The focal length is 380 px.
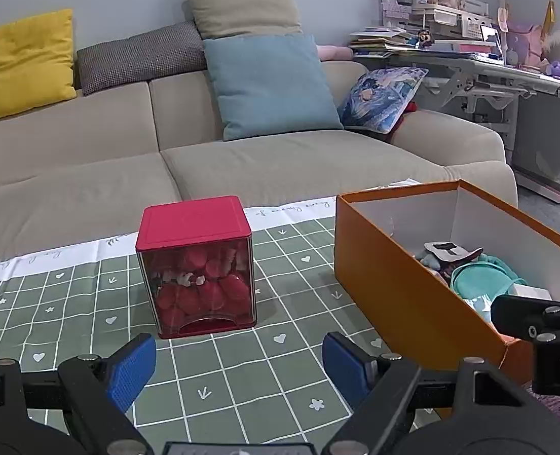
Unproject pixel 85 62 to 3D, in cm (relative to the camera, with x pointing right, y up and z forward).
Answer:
(-69.8, 62.9, 117.2)

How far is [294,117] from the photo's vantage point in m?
1.246

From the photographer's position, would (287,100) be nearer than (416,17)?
Yes

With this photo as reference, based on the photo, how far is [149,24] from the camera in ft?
4.233

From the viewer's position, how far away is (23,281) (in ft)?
1.630

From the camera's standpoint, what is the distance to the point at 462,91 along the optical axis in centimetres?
136.0

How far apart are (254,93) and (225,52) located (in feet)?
0.650

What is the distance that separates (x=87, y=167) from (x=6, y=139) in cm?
38.7

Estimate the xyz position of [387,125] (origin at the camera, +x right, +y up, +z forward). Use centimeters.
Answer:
(36.0, 33.7, 118.5)

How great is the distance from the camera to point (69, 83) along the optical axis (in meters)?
1.139

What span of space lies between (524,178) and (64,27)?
8.082 feet

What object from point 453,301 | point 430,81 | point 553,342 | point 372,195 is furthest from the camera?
point 430,81

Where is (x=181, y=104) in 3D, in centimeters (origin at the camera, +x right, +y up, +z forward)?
(-33.9, 44.0, 126.1)

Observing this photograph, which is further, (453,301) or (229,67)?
(229,67)

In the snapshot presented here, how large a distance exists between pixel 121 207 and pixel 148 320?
40.5 centimetres

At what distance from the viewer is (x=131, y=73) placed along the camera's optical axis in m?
1.207

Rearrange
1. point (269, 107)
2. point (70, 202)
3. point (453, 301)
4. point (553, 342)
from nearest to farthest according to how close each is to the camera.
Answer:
point (553, 342) < point (453, 301) < point (70, 202) < point (269, 107)

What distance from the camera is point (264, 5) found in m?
1.337

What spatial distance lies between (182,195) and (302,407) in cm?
61.9

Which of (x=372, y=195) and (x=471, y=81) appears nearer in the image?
(x=372, y=195)

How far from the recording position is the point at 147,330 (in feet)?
1.317

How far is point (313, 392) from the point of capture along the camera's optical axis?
324 millimetres

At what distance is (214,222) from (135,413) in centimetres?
20.8
